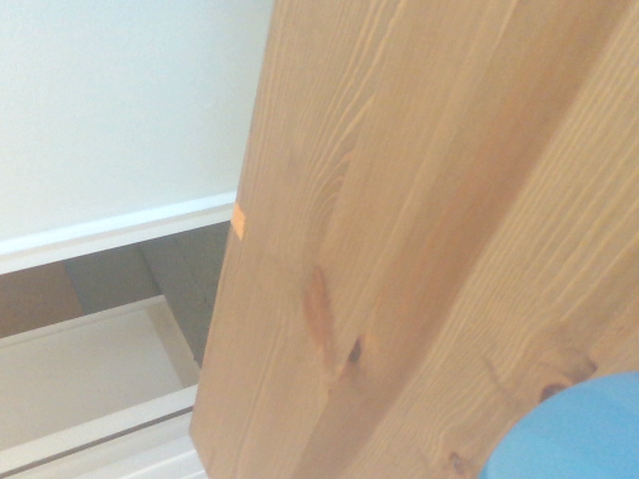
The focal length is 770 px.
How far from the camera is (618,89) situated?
0.710ft

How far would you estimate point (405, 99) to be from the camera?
0.30 meters

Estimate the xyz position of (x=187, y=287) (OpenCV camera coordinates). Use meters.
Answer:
(-0.511, 0.184, 2.966)

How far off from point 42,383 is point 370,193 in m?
2.71

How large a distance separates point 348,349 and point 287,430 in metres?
0.13

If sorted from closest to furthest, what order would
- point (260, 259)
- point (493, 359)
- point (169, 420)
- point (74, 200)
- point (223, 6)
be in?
1. point (493, 359)
2. point (260, 259)
3. point (223, 6)
4. point (74, 200)
5. point (169, 420)

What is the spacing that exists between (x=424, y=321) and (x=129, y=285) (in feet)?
10.20

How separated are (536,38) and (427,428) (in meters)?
0.19

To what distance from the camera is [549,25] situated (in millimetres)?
231

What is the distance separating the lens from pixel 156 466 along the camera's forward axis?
1.61m

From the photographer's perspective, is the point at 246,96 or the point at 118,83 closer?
the point at 118,83

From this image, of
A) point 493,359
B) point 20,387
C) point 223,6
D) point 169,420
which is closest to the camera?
point 493,359

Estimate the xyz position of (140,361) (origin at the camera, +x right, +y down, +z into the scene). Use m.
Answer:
(-0.679, 0.465, 2.920)

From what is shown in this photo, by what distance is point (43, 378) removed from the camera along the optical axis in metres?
2.81

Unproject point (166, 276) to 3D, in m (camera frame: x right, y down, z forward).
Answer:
(-0.626, 0.154, 3.154)

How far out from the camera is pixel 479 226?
28.1 centimetres

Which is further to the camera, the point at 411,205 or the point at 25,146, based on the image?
the point at 25,146

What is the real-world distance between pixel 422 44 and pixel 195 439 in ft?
1.67

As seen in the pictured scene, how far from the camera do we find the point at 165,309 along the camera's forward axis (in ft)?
10.24

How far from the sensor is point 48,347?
291.8cm

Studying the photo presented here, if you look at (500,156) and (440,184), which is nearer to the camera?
(500,156)

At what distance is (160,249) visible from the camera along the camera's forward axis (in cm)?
313.3

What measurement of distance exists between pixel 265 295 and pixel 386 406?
5.04 inches
